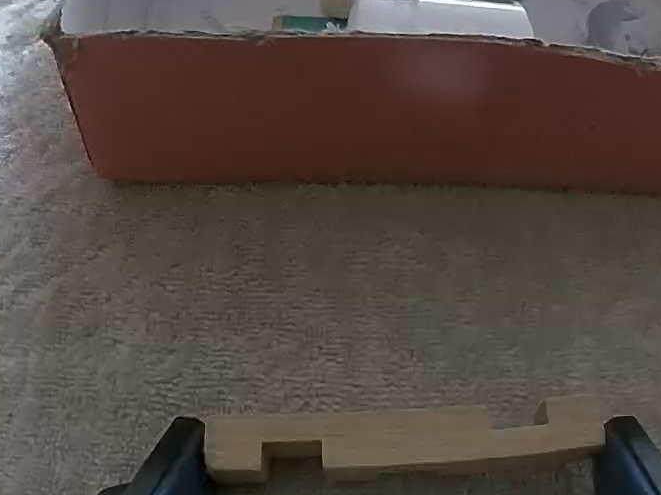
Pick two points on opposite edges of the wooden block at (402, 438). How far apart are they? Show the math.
Actual size ≈ 1.1 cm
Edges: (401, 410), (405, 471)
Size in pixels = √((405 − 401)² + (471 − 410)²) = 61 px
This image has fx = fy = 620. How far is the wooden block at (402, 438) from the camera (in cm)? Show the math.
Depth = focal length × actual size ÷ size in pixels = 620 × 1.1 ÷ 61 = 11.2 cm
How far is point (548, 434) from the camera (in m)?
0.11
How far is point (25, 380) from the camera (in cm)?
11.6
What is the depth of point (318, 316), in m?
0.14
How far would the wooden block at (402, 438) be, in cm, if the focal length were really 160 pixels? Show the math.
Depth = focal length × actual size ÷ size in pixels = 160 × 1.1 ÷ 61 = 2.9 cm
